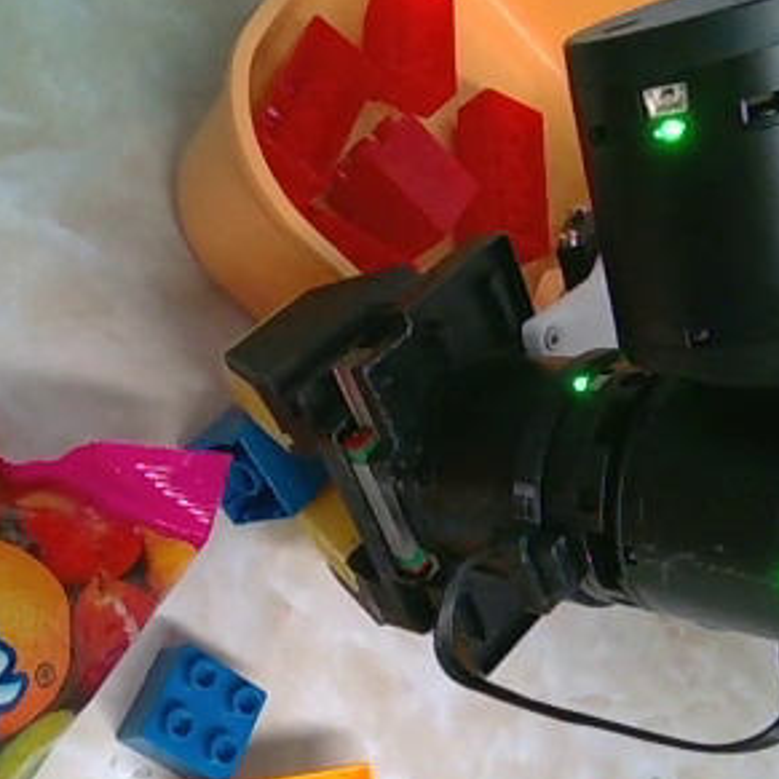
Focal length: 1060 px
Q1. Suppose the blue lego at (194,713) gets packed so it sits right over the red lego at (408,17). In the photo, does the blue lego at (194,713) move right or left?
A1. right

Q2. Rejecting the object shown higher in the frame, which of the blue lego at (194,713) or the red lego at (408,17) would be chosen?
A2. the blue lego

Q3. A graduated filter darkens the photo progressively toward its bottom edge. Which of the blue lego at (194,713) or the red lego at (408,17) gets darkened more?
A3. the blue lego

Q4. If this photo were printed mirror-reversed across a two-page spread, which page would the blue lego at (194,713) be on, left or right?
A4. right

